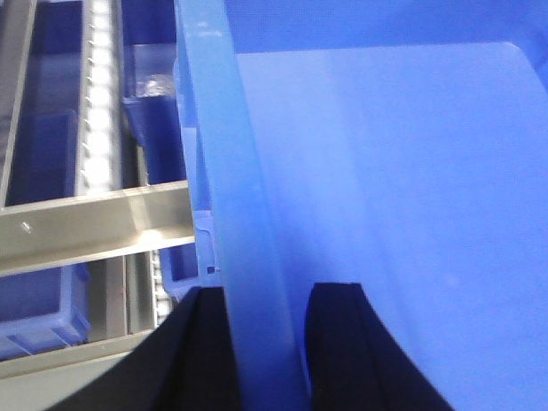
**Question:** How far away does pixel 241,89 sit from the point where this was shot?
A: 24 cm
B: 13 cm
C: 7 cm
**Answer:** B

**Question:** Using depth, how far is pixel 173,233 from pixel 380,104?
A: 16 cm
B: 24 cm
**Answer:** B

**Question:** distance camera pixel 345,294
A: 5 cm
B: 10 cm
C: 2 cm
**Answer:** B

